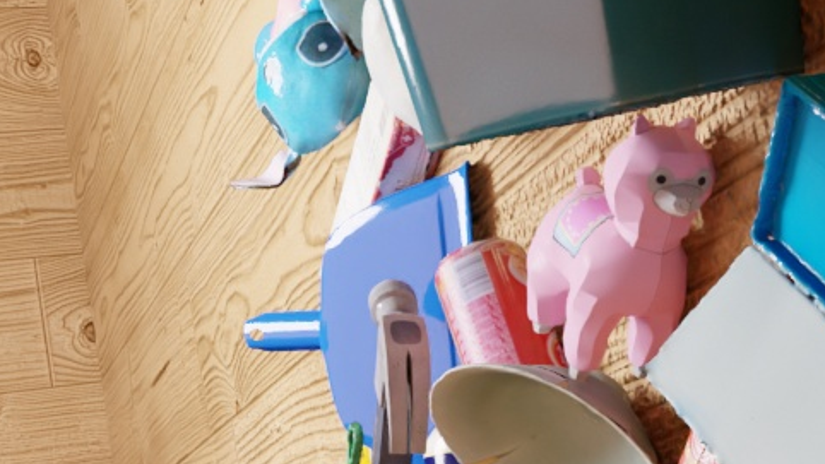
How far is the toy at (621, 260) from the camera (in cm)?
88.2
